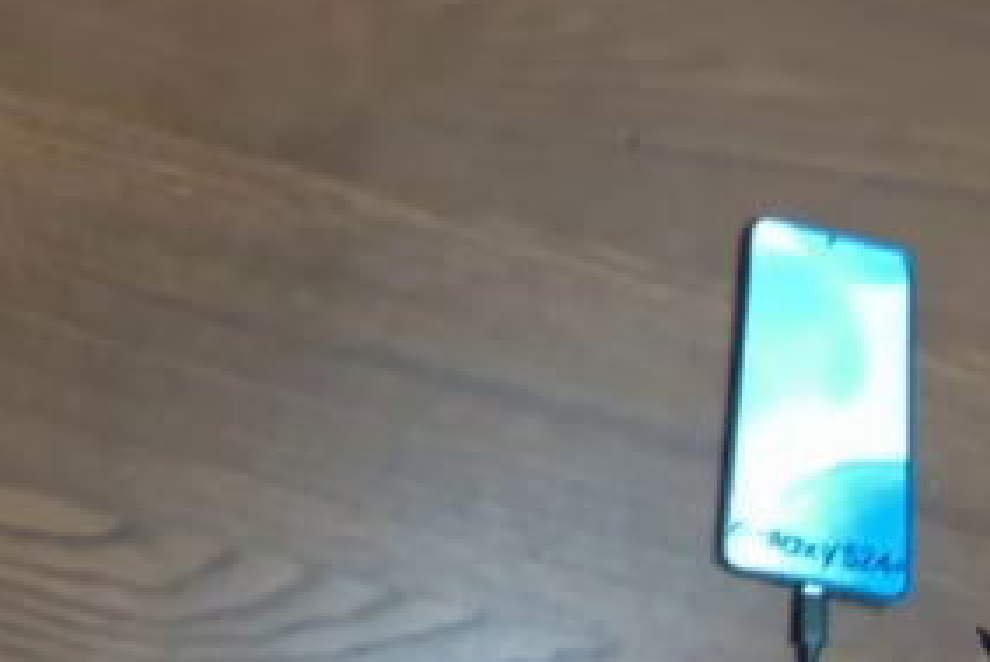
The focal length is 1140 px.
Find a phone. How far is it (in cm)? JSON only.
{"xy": [813, 530], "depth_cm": 44.3}
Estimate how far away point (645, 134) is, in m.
0.52
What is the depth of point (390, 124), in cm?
50.1
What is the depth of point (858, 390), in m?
0.47
